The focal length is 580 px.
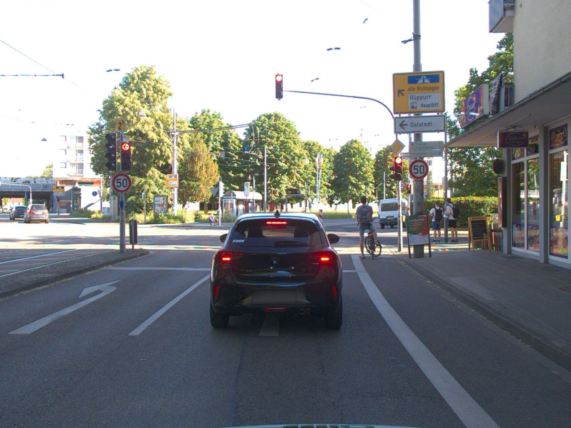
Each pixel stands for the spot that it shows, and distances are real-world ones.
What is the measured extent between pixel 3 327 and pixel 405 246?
1737cm

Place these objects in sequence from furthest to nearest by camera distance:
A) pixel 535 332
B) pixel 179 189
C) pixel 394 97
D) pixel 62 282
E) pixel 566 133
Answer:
pixel 179 189 → pixel 394 97 → pixel 566 133 → pixel 62 282 → pixel 535 332

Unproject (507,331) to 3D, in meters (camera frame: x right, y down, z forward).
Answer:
(2.83, 1.44, 7.31)

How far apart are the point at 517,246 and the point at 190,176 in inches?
2000

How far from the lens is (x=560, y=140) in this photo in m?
13.0

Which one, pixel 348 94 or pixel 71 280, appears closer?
pixel 71 280

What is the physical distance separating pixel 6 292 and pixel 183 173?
57053 millimetres

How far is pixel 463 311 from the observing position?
850 centimetres

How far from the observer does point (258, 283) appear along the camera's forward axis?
696 cm

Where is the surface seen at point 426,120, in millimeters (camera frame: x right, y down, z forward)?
(4263, -2703, 17352)

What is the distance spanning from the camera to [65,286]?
439 inches

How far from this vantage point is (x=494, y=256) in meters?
15.6

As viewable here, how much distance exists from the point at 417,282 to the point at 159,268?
6388 millimetres

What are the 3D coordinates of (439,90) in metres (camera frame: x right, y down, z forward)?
(4.66, -3.55, 17.28)

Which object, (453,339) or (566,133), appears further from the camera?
(566,133)

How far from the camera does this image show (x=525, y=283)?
10.2 m

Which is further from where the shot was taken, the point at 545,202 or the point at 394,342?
the point at 545,202

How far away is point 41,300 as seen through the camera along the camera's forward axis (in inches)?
372

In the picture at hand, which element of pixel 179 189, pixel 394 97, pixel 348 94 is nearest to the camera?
pixel 394 97

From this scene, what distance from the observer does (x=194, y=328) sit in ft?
23.9

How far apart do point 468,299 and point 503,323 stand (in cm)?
180

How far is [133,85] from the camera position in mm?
59281

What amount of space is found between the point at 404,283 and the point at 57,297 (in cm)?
662
